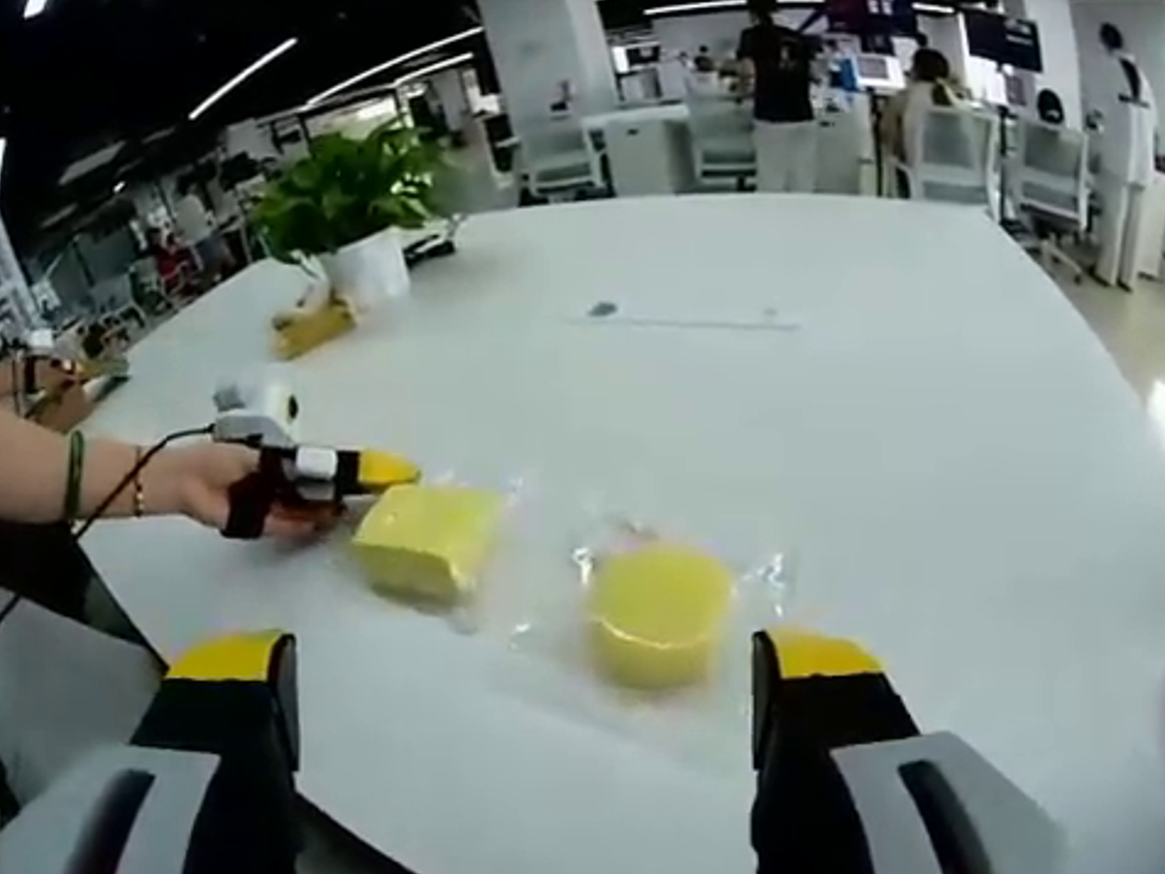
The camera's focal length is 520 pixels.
1. Give your best guess for how wide the square yellow silicone block seen at (427, 542) is. Measure in meters. Reply in plain English.
To grasp the square yellow silicone block seen at (427, 542), the gripper must open about 0.101 m.
2. What's the straight distance from the white table seen at (862, 397) over to the potted plant seen at (343, 214) in meters? Reply in plain English.
Between the white table seen at (862, 397) and the potted plant seen at (343, 214), the distance is 0.750 m.
3. What's the distance to the square yellow silicone block seen at (427, 542) from the camera position in meters? Reply in plain English.
The distance between the lens and the square yellow silicone block seen at (427, 542) is 0.336 m.
4. Compare the depth of the potted plant seen at (343, 214) and the white table seen at (862, 397); which is closer to the camera? Reply in plain English.
Comparing the potted plant seen at (343, 214) with the white table seen at (862, 397), the nearer to the camera is the white table.
